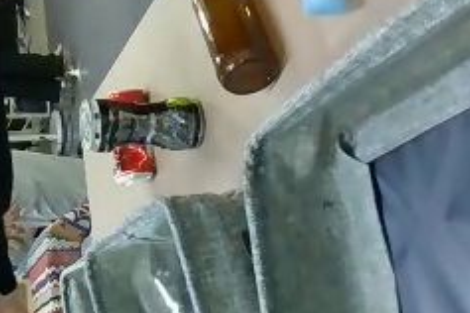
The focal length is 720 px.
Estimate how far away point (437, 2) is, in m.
0.306
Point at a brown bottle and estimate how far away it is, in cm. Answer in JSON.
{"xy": [236, 36], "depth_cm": 60.1}
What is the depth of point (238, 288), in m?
0.582
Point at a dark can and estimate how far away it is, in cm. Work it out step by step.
Location: (112, 123)
Endpoints: (82, 125), (205, 125)
Span in pixels = 205 − 82 = 123 px
Physical span ≈ 13.3 cm
Depth = focal length × physical span / span in pixels = 720 × 13.3 / 123 = 77.9 cm
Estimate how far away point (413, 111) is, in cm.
43.0
